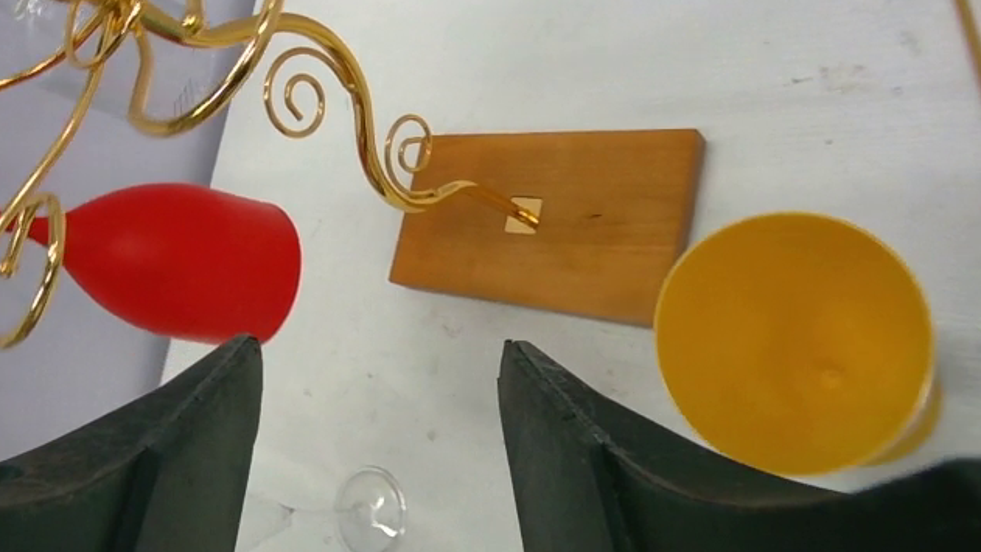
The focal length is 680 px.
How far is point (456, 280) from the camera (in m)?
0.488
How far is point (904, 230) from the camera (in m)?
0.338
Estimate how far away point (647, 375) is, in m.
0.402
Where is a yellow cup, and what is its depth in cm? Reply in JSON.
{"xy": [792, 324], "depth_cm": 25.7}
